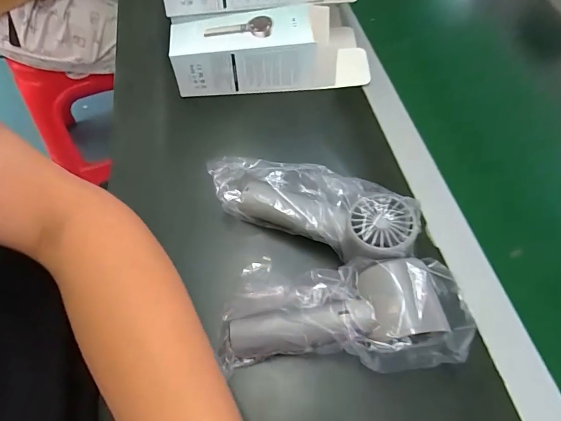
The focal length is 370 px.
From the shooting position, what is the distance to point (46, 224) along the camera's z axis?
214 mm

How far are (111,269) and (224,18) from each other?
1.101ft

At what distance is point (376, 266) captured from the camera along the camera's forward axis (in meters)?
0.28

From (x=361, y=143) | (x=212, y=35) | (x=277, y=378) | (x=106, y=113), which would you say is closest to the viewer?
(x=277, y=378)

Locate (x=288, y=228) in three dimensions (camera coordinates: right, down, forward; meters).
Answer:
(0.007, 0.017, 0.341)

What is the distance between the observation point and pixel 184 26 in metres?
0.43

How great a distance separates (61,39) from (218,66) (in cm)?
63.1

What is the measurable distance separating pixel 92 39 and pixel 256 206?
75.7cm

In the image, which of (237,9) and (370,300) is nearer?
(370,300)

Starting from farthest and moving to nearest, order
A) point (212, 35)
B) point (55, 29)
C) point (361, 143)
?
point (55, 29) > point (361, 143) > point (212, 35)

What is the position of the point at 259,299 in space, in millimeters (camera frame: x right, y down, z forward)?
(-16, 68, 284)

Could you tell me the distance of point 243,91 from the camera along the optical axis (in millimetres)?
451

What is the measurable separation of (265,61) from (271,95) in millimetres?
50

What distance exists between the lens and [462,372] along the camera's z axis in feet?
0.94

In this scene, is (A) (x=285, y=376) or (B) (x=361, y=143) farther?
(B) (x=361, y=143)

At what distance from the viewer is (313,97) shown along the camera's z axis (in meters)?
0.47

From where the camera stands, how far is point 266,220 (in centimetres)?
34.7

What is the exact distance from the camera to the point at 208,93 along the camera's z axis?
45.7cm

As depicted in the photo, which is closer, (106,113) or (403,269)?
(403,269)

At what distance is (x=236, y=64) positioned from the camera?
0.42m

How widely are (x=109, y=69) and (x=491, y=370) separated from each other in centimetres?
99.7

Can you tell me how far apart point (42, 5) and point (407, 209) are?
913 mm

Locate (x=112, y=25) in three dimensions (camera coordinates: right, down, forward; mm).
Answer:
(-392, -432, 860)
